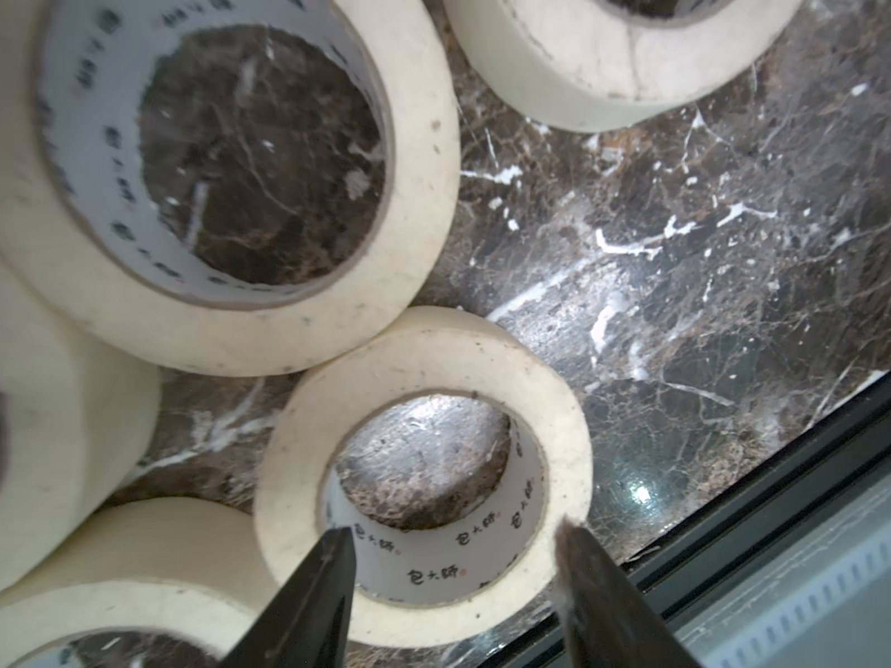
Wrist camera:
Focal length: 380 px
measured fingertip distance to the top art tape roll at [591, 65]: 126 millimetres
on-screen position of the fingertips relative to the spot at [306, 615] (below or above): above
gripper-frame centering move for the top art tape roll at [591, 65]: right 38 millimetres, then up 103 millimetres
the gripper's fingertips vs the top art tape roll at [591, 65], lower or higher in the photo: lower
